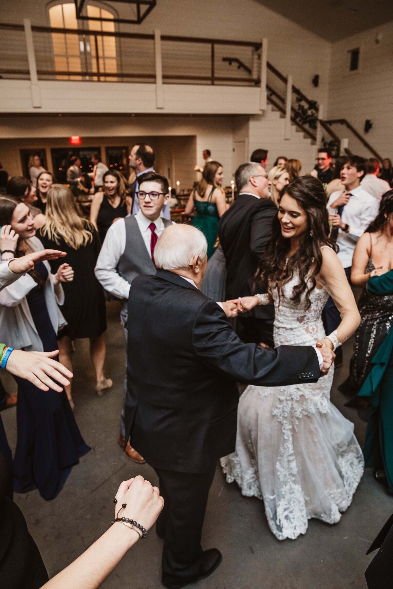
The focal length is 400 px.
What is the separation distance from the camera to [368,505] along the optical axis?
233 cm

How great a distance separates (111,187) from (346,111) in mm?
10757

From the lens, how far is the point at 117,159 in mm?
14094

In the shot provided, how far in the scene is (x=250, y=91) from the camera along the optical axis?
10.4 m

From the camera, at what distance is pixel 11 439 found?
2.98 metres

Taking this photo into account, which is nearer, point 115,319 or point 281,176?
point 281,176

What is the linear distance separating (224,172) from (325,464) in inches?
464

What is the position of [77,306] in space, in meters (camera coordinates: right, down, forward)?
(-0.96, 0.09, 3.27)

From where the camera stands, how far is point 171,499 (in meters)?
1.70

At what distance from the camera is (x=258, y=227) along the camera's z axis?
2.90m

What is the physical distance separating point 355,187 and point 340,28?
1101 centimetres

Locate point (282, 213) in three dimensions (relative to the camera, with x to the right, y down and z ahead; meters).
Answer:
(0.46, -0.43, 2.16)

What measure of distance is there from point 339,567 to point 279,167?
3444mm

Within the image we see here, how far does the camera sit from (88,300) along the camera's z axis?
3.30 m

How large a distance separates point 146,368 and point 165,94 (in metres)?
9.59

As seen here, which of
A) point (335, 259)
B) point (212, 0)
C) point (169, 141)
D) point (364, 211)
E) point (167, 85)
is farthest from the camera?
point (169, 141)

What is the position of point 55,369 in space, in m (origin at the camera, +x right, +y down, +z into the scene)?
(-0.42, 0.22, 1.20)

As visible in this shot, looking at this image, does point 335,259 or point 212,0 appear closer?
point 335,259

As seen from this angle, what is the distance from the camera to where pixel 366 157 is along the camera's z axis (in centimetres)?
1152

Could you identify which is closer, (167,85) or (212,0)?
(167,85)

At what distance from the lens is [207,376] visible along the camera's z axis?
5.04 ft

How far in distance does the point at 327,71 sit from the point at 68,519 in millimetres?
14775

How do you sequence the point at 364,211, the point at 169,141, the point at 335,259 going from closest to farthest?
the point at 335,259 → the point at 364,211 → the point at 169,141
